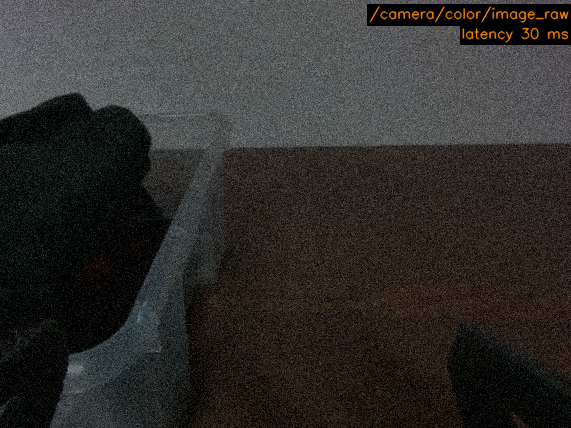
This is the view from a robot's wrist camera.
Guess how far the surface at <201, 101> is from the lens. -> 571 mm
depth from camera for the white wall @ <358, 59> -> 540 mm
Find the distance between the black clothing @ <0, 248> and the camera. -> 170 mm
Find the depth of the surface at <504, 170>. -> 535 mm
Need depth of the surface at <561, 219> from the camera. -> 436 mm
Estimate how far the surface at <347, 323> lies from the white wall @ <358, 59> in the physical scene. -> 377 mm
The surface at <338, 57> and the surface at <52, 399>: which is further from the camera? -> the surface at <338, 57>
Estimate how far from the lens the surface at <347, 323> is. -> 320 mm
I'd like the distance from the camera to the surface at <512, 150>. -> 588 mm
